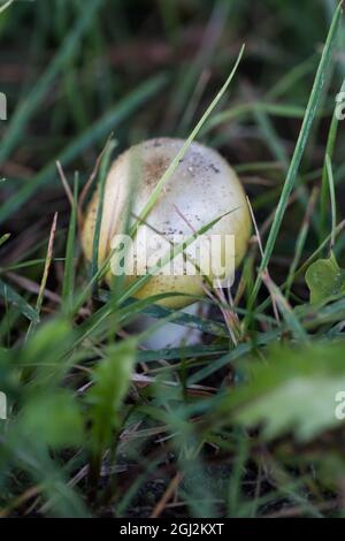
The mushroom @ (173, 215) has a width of 44 millimeters.
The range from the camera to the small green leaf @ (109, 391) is 246 millimeters.
